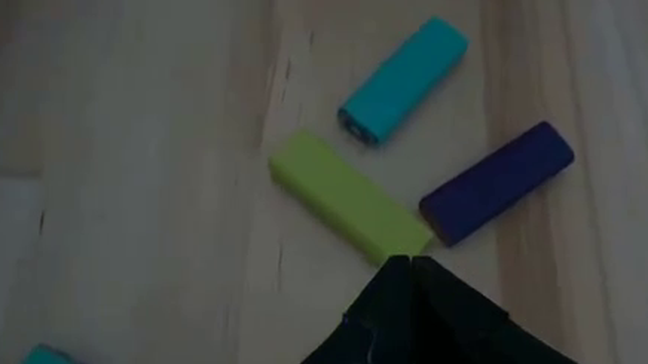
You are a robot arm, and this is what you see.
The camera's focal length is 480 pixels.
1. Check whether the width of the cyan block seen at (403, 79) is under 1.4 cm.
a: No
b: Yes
a
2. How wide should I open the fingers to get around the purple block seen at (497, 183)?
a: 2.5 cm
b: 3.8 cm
a
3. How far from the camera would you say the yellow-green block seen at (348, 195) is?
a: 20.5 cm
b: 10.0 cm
a
